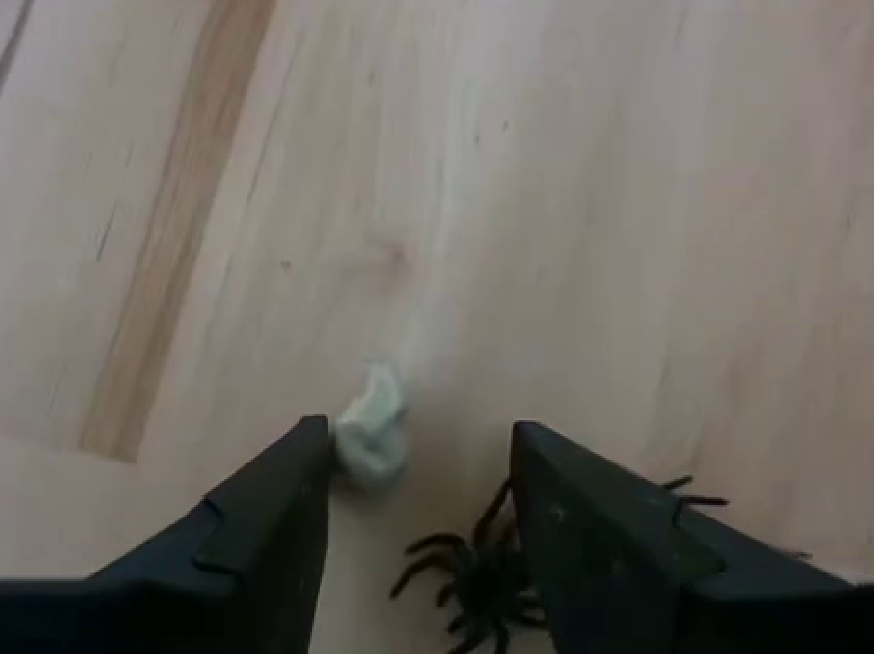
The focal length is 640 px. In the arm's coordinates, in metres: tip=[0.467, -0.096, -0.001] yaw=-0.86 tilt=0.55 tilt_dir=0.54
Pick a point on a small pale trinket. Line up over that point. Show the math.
Small pale trinket: at (374, 421)
Spot straight below the gripper: (420, 449)
Offset right in the picture ≈ -0.009 m
Offset up in the picture ≈ 0.005 m
Picture right, in the arm's axes = (cos(yaw), sin(yaw)) = (cos(-0.86), sin(-0.86)) = (0.652, -0.758)
Picture up, in the arm's axes = (-sin(yaw), cos(yaw)) = (0.758, 0.652)
Move = offset right × picture right + offset up × picture up = -0.009 × (0.652, -0.758) + 0.005 × (0.758, 0.652) = (-0.002, 0.010) m
Goal = tip + move = (0.467, -0.096) + (-0.002, 0.010) = (0.465, -0.086) m
Distance to move = √((-0.002)² + 0.010²) = 0.010 m
Lined up before moving (within 0.02 m)? 0.010 < 0.02, so yes
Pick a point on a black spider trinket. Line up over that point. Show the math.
Black spider trinket: at (488, 580)
Spot straight below the gripper: (420, 449)
Offset right in the picture ≈ 0.011 m
Offset up in the picture ≈ -0.023 m
Picture right, in the arm's axes = (cos(yaw), sin(yaw)) = (cos(-0.86), sin(-0.86)) = (0.652, -0.758)
Picture up, in the arm's axes = (-sin(yaw), cos(yaw)) = (0.758, 0.652)
Move = offset right × picture right + offset up × picture up = 0.011 × (0.652, -0.758) + (-0.023) × (0.758, 0.652) = (-0.010, -0.023) m
Goal = tip + move = (0.467, -0.096) + (-0.010, -0.023) = (0.457, -0.119) m
Distance to move = √((-0.010)² + (-0.023)²) = 0.025 m
Lined up before moving (within 0.02 m)? 0.025 ≥ 0.02, so no
